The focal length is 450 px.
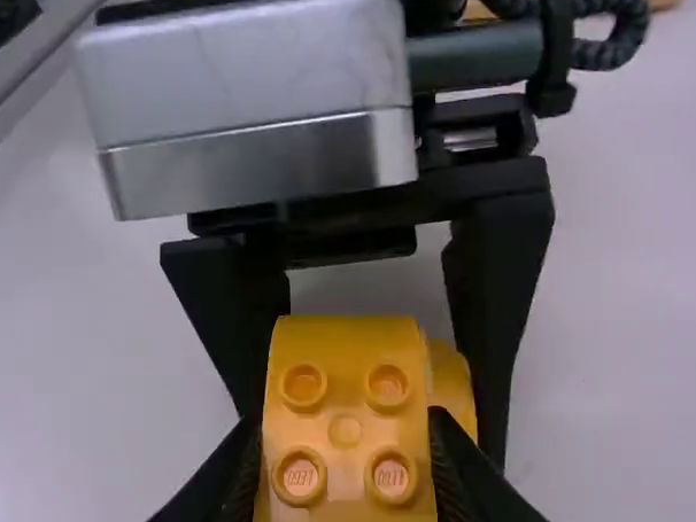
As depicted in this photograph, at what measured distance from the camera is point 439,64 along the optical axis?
92mm

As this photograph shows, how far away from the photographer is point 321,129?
0.07m

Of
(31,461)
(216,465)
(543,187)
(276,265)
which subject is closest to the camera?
(216,465)

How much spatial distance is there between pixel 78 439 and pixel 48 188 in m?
0.17

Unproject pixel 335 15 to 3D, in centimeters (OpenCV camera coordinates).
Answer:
(-0.2, -3.4, 6.3)

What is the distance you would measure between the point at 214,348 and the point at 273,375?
0.03 metres

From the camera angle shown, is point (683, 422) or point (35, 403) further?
point (35, 403)

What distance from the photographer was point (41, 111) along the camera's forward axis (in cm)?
33.3

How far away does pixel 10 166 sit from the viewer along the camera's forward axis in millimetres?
286

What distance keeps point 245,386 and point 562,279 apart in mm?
140

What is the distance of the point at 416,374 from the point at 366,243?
6.3cm

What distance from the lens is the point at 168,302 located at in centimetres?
20.0

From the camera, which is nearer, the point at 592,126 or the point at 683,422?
the point at 683,422

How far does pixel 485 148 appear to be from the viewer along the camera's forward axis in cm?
12.3

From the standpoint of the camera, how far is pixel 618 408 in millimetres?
152

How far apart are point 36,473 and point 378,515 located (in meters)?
0.14

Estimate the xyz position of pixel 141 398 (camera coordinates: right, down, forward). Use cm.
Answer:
(-7.8, 5.2, 16.9)

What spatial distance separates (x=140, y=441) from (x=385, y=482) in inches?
4.48

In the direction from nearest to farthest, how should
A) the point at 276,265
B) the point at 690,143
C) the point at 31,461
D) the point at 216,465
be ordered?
1. the point at 216,465
2. the point at 276,265
3. the point at 31,461
4. the point at 690,143

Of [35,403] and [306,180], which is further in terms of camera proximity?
[35,403]

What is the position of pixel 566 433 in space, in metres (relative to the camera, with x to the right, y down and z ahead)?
(0.073, 0.057, 0.148)

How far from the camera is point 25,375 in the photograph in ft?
0.59

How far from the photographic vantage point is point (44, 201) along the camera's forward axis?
0.849ft
